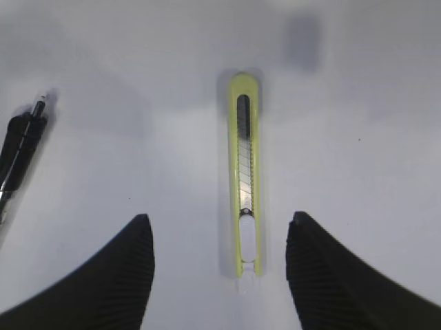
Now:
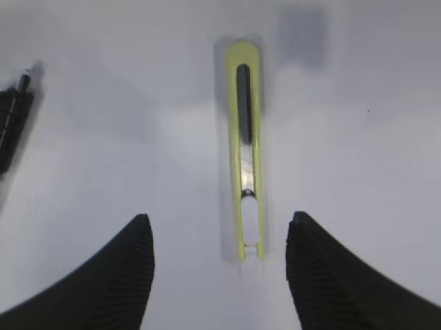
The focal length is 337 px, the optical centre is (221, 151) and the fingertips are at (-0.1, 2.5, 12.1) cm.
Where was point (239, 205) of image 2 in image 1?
[237, 223]
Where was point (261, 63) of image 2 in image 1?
[260, 93]
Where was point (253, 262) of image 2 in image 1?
[251, 277]
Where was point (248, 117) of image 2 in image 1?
[247, 142]
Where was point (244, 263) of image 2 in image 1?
[241, 278]
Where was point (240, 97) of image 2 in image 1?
[240, 122]
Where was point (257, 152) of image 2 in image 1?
[255, 172]
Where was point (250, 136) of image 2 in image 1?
[249, 159]
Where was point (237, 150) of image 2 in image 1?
[236, 172]
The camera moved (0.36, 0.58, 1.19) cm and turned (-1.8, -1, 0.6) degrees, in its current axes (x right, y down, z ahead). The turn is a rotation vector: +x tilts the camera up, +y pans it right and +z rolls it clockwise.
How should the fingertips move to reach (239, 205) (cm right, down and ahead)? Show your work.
In image 1: (237, 223)
Lens distortion: small
With the camera's turn undone = (237, 223) rotated by (1.8, 1, -0.6) degrees = (243, 212)
Shift in y = 212 − 205 = 7 px, too small to triangulate
Estimated depth ≈ 17.9 cm
Right of the camera = (x − centre x) × depth / focal length = (239 − 221) × 17.9 / 337 = 1.0 cm
Down from the camera = (y − centre y) × depth / focal length = (205 − 151) × 17.9 / 337 = 2.9 cm
From the fingertips = (right, down, depth) − fingertips = (1.0, 2.9, 17.9) − (-0.1, 2.5, 12.1) = (1.1, 0.4, 5.8) cm
Between the fingers? no
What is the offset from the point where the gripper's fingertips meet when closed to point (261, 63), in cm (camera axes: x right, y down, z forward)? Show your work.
In image 1: (260, 93)
Lens distortion: small
With the camera's turn undone = (260, 93) rotated by (1.8, 1, -0.6) degrees = (266, 81)
Shift in y = 81 − 63 = 18 px
Pixels from centre = 81 − 151 = -70 px
Depth = (focal length × move down − pixels from centre × move ahead) / shift = (337 × 0.58 − (-70) × 1.19) / 18 = (195.46 − (-83.3)) / 18 = 278.76 / 18 = 15.5 cm
Right of the camera = (x − centre x) × depth / focal length = (261 − 221) × 15.5 / 337 = 1.8 cm
Down from the camera = (y − centre y) × depth / focal length = (63 − 151) × 15.5 / 337 = -4.0 cm
From the fingertips = (right, down, depth) − fingertips = (1.8, -4.0, 15.5) − (-0.1, 2.5, 12.1) = (1.9, -6.5, 3.4) cm
Between the fingers? no
